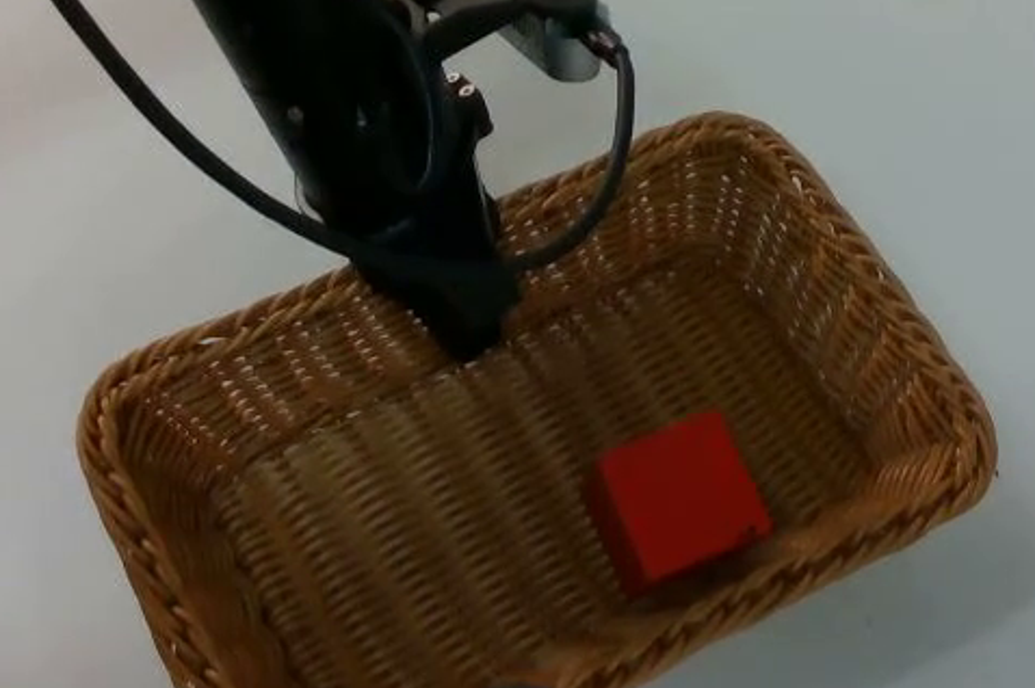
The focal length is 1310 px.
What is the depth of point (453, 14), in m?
0.432
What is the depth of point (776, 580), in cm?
46.6
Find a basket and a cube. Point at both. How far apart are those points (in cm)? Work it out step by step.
Basket: at (878, 314), depth ≈ 51.5 cm
Cube: at (676, 496), depth ≈ 46.9 cm
Gap across the image ≈ 10.6 cm
Depth gap = 51.5 - 46.9 = 4.6 cm
Total distance = √(gap across the image² + depth gap²) = √(10.6² + 4.6²) = 11.6 cm
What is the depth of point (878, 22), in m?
0.660
